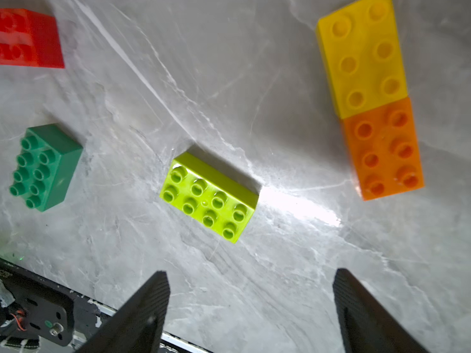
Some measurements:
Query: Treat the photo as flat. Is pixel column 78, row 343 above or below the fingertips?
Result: below
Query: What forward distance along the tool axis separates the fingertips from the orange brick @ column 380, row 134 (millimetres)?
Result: 46 mm
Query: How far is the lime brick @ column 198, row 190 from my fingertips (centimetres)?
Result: 7.0 cm
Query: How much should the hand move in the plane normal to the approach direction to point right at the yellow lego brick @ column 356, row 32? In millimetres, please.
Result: 52 mm to the right, then 94 mm up
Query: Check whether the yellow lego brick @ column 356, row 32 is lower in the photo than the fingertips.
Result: no
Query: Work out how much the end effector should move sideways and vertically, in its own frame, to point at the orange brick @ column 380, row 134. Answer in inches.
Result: 2.8 in to the right, then 1.9 in up
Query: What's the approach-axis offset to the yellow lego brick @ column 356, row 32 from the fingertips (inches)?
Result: 2.2 in
